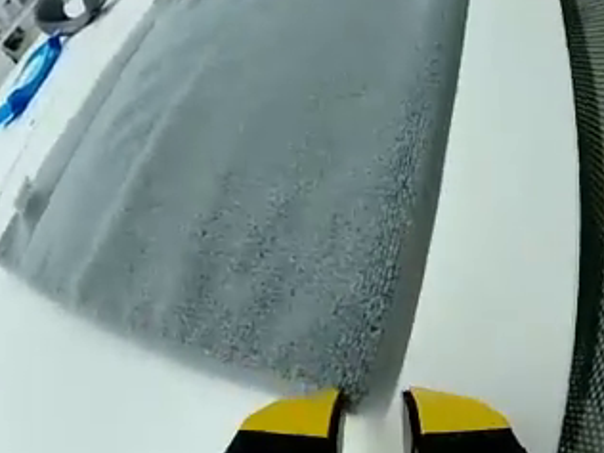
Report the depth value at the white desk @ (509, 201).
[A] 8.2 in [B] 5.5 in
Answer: [B] 5.5 in
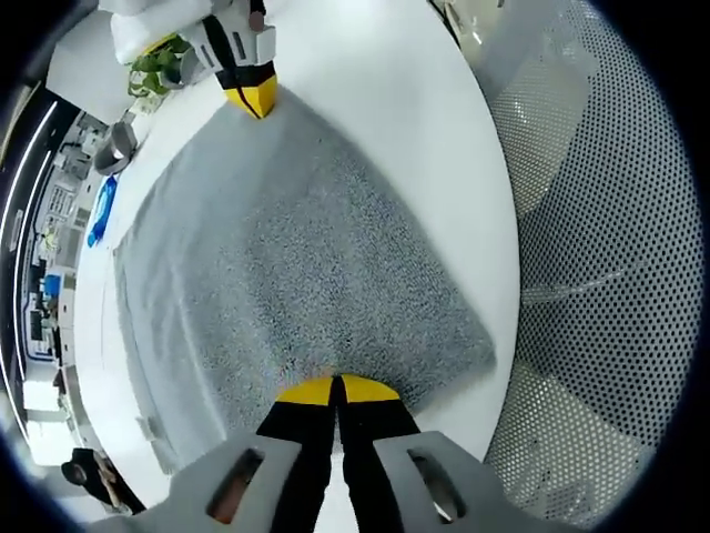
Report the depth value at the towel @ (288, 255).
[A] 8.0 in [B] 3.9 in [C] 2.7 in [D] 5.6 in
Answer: [D] 5.6 in
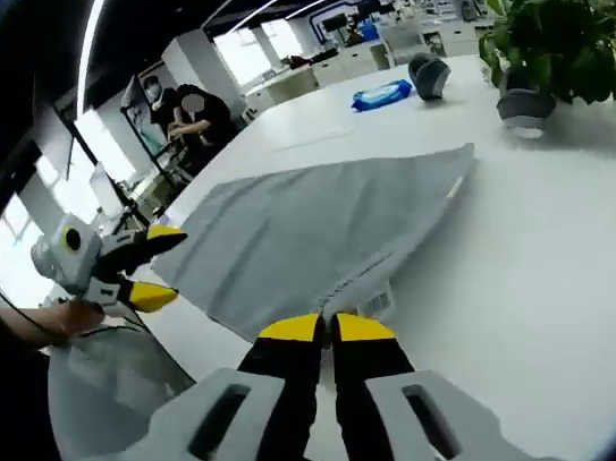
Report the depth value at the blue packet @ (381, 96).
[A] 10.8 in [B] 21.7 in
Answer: [B] 21.7 in
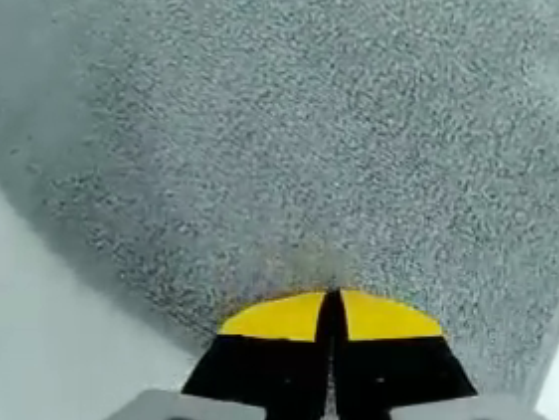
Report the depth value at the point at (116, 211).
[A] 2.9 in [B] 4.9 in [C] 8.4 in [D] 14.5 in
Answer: [B] 4.9 in
